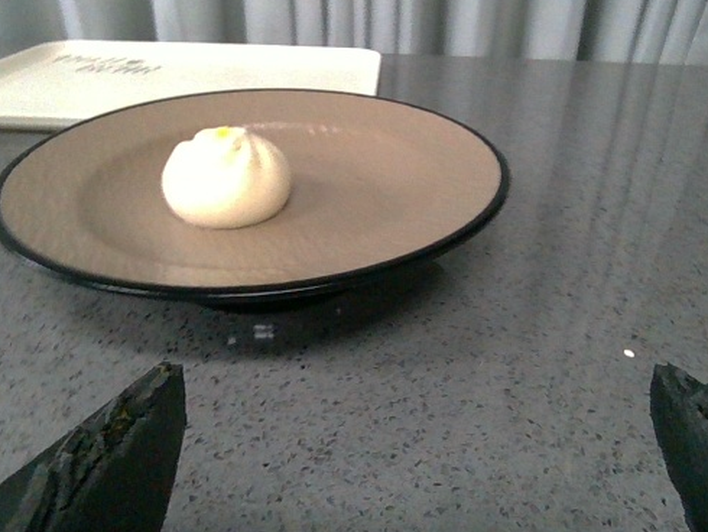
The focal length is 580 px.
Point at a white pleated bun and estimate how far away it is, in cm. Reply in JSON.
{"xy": [227, 179], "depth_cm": 24.4}
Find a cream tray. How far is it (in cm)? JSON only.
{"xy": [10, 84], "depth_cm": 54.8}
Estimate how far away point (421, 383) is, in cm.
20.7
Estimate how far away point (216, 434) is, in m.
0.186
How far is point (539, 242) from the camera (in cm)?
30.0
